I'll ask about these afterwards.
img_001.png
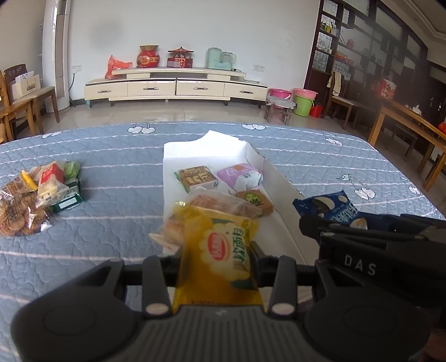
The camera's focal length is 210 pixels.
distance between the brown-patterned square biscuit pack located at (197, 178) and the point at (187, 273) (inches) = 9
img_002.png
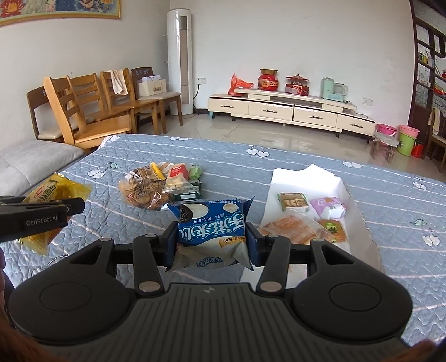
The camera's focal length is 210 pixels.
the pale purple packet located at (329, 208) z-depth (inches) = 13
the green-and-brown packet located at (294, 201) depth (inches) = 14
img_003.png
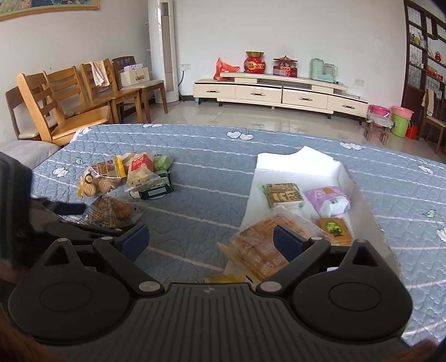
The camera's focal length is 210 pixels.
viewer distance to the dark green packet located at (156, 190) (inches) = 13
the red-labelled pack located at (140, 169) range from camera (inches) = 12
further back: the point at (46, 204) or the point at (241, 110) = point at (241, 110)
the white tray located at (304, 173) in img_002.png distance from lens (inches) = 17
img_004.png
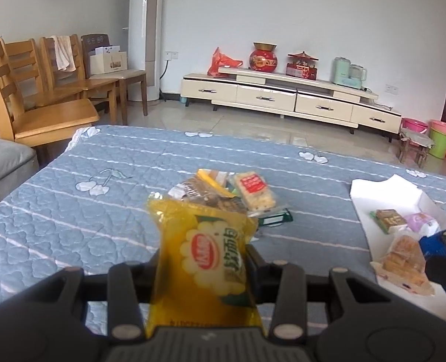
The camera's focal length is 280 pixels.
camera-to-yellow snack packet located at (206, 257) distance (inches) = 4
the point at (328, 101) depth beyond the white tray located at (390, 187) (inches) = 80
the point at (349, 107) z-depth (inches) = 97
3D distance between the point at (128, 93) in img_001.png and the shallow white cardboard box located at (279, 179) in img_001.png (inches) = 99
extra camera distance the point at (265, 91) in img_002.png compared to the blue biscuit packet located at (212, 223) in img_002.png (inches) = 92
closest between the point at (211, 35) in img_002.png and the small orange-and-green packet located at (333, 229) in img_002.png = small orange-and-green packet located at (333, 229) in img_002.png
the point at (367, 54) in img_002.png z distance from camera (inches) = 71
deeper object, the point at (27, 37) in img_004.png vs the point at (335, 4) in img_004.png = point at (335, 4) in img_004.png
